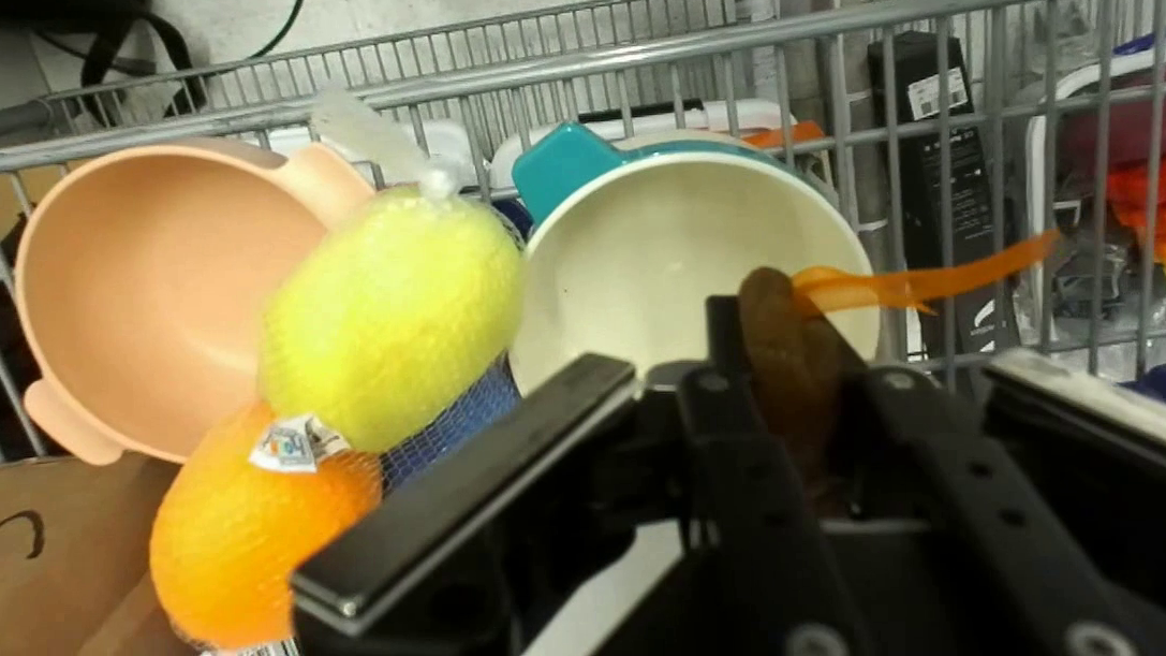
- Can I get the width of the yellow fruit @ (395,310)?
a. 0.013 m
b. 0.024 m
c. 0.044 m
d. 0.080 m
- d. 0.080 m
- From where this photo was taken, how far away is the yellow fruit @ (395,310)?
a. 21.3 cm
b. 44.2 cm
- a. 21.3 cm
